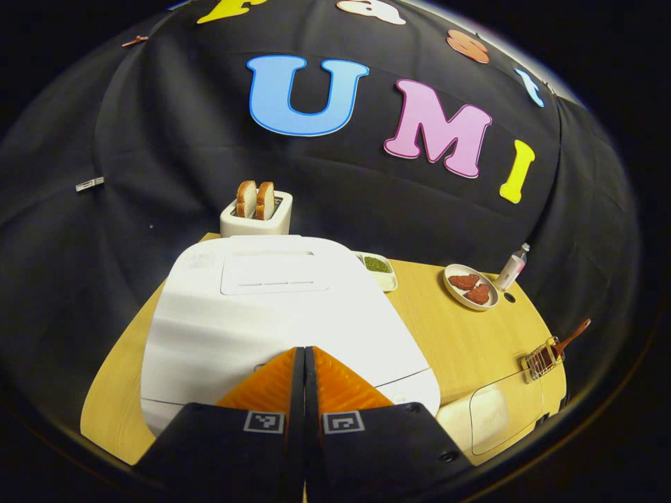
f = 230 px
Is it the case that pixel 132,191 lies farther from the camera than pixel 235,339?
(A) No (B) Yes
B
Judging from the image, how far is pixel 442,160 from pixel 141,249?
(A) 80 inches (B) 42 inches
B
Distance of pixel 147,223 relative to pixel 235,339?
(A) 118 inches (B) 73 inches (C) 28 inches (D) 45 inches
C
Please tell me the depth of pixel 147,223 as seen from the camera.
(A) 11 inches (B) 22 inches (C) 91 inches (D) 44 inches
B
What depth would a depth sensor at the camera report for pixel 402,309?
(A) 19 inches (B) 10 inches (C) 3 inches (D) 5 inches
A
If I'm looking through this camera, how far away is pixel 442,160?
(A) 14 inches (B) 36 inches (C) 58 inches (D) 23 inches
D
